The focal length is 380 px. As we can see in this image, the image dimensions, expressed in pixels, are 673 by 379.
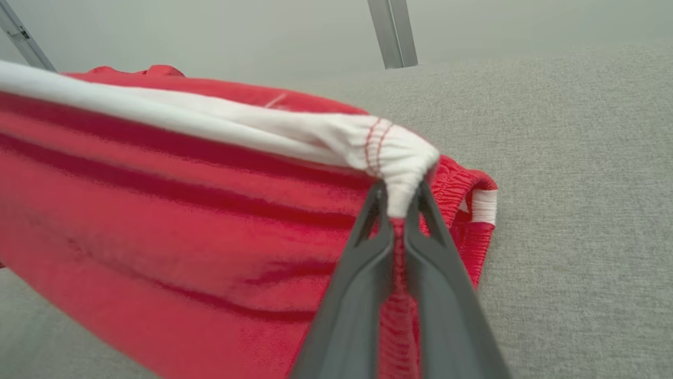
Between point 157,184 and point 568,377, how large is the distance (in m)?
0.180

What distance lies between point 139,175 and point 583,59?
1.237ft

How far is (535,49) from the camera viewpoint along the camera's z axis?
2.071 ft

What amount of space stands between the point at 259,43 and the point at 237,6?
0.285 feet

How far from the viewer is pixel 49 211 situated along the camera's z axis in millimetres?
165

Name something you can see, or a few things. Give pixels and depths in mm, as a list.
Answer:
- garment [149,207]: 151 mm

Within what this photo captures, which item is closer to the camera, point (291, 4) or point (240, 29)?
point (291, 4)

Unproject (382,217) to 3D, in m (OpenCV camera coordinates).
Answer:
(0.011, 0.007, 0.088)

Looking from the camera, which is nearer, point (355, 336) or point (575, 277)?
point (355, 336)

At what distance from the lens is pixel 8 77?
0.144m

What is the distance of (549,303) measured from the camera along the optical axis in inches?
6.68

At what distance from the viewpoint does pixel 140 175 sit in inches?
5.86

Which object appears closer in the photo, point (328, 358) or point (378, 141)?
point (328, 358)

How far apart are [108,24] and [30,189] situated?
38.89 inches

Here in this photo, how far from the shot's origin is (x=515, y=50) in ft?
2.118

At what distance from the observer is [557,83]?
29.7 cm

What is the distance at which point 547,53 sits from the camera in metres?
0.360

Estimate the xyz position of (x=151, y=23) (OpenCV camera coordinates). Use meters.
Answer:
(-0.437, -0.394, 0.908)
